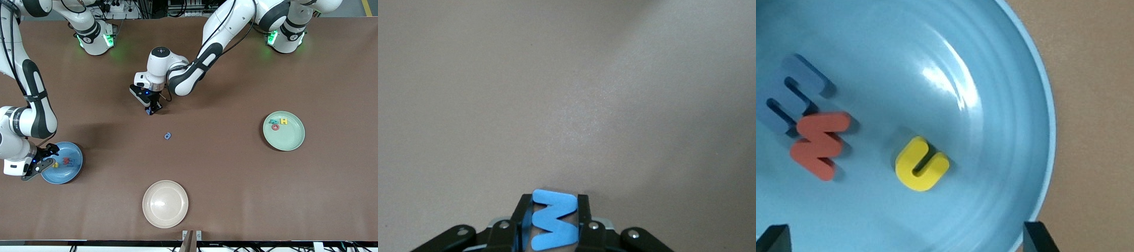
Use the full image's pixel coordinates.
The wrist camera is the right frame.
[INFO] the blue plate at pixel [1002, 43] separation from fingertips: 9.4cm.
